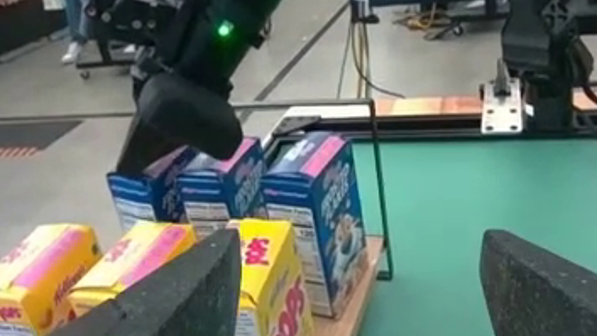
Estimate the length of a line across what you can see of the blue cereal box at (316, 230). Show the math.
Actual size ~ 13.2 cm
Opposite edges: (302, 141), (331, 316)
Apparent size = sqrt((331 - 302)**2 + (316 - 141)**2) = 177 px
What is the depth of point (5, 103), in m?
4.309
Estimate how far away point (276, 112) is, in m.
3.265
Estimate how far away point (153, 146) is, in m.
0.393
